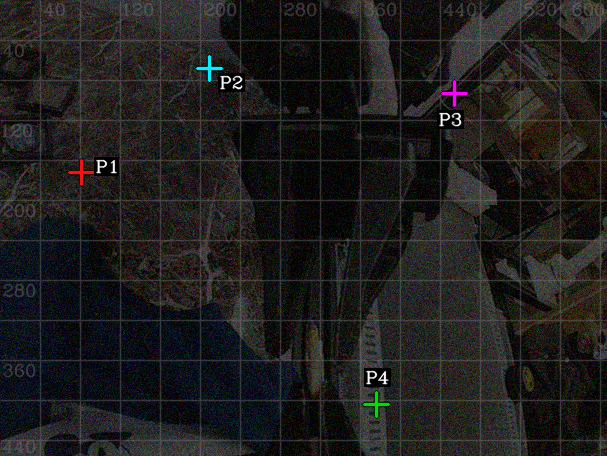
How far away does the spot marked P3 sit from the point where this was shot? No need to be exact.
Approx. 625 millimetres
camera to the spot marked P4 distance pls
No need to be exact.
Approx. 335 millimetres
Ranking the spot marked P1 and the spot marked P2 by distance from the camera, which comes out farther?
The spot marked P2
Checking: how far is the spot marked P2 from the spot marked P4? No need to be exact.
Approx. 575 millimetres
